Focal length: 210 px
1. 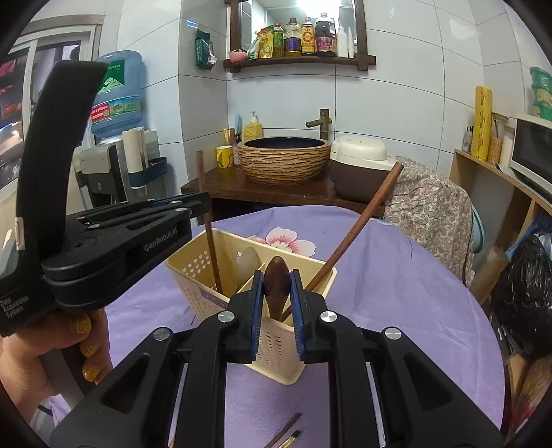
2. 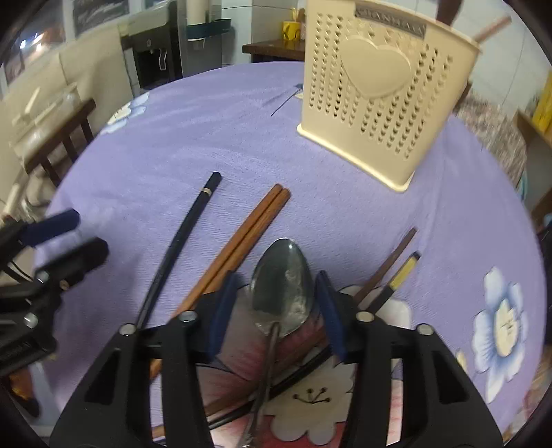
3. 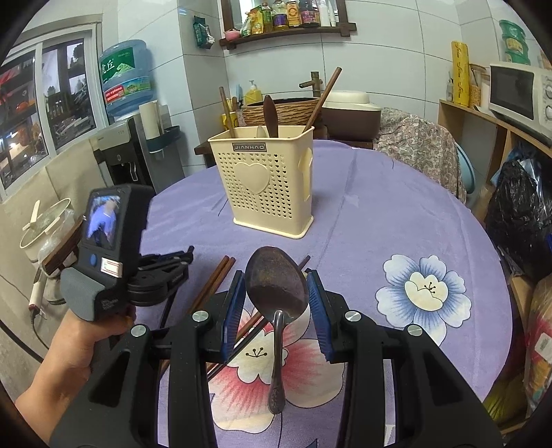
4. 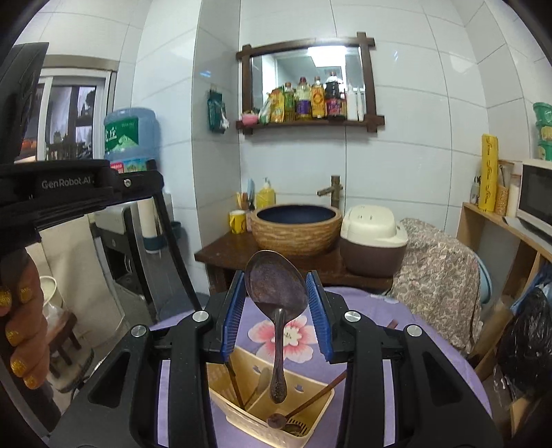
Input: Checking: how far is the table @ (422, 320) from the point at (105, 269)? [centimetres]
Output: Roughly 132.3 centimetres.
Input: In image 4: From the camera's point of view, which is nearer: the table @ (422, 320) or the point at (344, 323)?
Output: The point at (344, 323), I think.
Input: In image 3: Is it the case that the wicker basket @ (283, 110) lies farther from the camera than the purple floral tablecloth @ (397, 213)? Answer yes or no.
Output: yes
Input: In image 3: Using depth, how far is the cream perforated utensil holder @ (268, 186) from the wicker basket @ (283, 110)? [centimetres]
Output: Straight line: 60.7 centimetres.
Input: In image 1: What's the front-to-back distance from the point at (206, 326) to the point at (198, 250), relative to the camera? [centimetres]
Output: Roughly 14.3 centimetres.
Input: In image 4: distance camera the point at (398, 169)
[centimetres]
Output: 90.7 centimetres.
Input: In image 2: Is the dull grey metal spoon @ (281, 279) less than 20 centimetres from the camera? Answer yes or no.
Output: yes
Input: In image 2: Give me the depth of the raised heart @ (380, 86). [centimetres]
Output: It's 12.1 centimetres away.
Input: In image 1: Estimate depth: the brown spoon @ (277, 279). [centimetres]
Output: 10.8 centimetres or so.
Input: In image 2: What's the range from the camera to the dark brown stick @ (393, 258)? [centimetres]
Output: That's 13.6 centimetres.
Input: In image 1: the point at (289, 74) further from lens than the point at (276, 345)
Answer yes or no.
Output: yes
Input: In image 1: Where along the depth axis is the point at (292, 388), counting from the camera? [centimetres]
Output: Roughly 19.6 centimetres.
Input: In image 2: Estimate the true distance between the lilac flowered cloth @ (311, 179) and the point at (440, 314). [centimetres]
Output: I get 15.4 centimetres.
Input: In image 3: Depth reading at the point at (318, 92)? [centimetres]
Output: Somewhere near 95.5 centimetres.
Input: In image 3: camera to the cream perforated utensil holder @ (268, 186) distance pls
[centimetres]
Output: That's 28.5 centimetres.
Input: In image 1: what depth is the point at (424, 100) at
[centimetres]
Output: 73.2 centimetres or so.
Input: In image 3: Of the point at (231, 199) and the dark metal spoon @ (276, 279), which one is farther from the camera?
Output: My answer is the point at (231, 199).
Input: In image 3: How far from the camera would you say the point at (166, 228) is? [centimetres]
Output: Maybe 38.2 centimetres.
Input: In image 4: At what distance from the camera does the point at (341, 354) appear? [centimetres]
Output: 6.1 centimetres, roughly.
